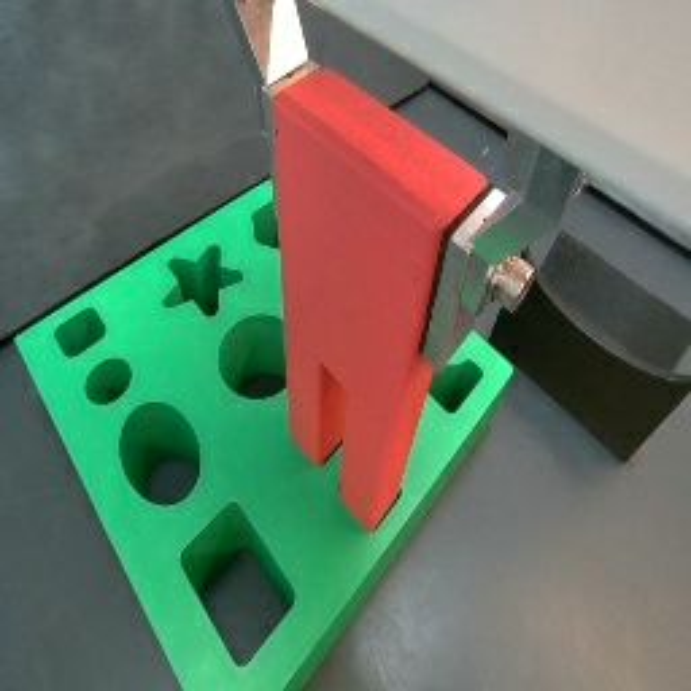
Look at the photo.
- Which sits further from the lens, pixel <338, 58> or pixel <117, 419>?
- Depth comparison of pixel <117, 419> and pixel <338, 58>: the farther is pixel <338, 58>.
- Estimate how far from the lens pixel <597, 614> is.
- The distance between the lens and pixel <597, 614> is 0.253 m.
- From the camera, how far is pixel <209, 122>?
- The z-distance from the camera to pixel <209, 122> is 0.415 m.
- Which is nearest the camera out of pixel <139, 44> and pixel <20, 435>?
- Between pixel <139, 44> and pixel <20, 435>, the lens is nearest to pixel <20, 435>.
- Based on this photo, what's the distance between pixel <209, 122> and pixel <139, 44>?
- Pixel <139, 44> lies at a distance from pixel <209, 122> of about 0.075 m.
